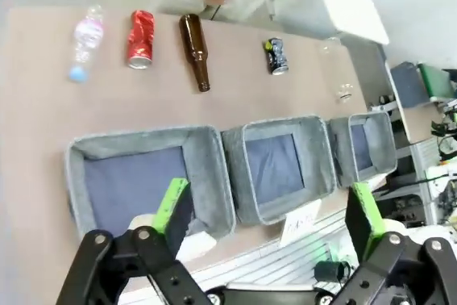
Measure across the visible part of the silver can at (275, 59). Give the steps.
True span: about 11.1 cm
Endpoints: (271, 38), (279, 74)
Span in pixels = sqrt((279 - 271)^2 + (74 - 38)^2) = 37 px
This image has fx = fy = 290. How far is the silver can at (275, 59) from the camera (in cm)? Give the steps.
Depth = focal length * true span / span in pixels = 290 * 11.1 / 37 = 87.0 cm
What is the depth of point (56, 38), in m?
0.506
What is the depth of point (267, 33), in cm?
90.3
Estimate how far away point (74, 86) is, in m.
0.511
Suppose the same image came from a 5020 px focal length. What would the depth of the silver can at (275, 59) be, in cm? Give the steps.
Depth = focal length * true span / span in pixels = 5020 * 11.1 / 37 = 1506.0 cm
